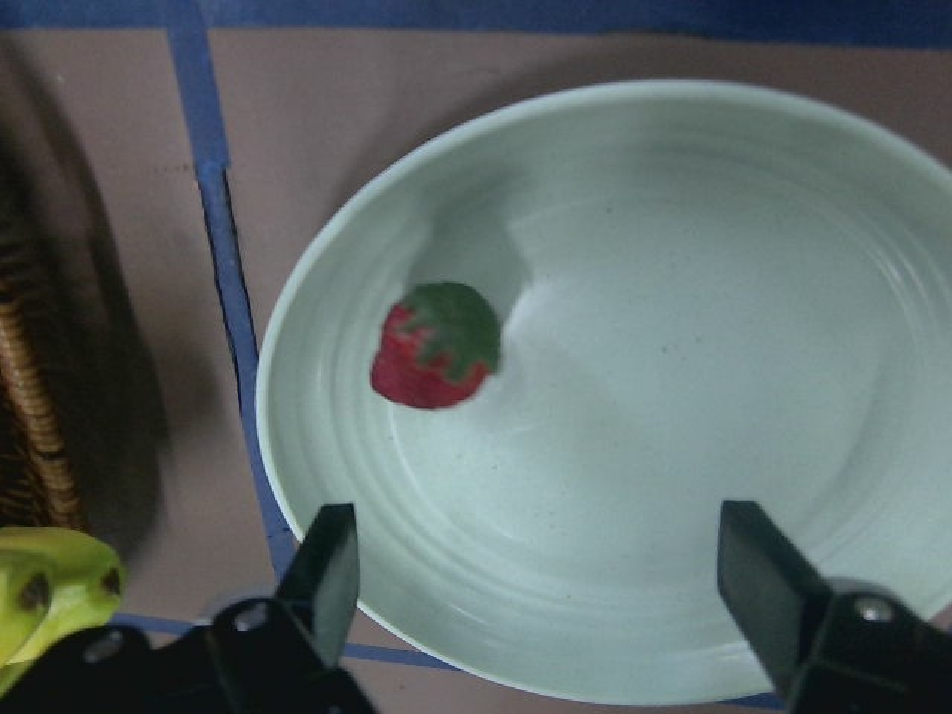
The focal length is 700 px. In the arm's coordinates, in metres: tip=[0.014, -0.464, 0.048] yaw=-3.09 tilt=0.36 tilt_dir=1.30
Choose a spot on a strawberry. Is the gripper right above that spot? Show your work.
Strawberry: at (438, 350)
Spot straight below the gripper: (549, 412)
Error right in the image ~ -0.028 m
Error up in the image ~ 0.028 m
Image right, in the arm's axes = (cos(yaw), sin(yaw)) = (cos(-3.09), sin(-3.09)) = (-0.999, -0.052)
Image up, in the arm's axes = (-sin(yaw), cos(yaw)) = (0.052, -0.999)
Move = error right * image right + error up * image up = -0.028 * (-0.999, -0.052) + 0.028 * (0.052, -0.999) = (0.029, -0.027) m
Goal = tip + move = (0.014, -0.464) + (0.029, -0.027) = (0.043, -0.491) m
Distance to move = sqrt(0.029**2 + (-0.027)**2) = 0.040 m
Lined up (within 0.02 m)? 0.040 >= 0.02, so no
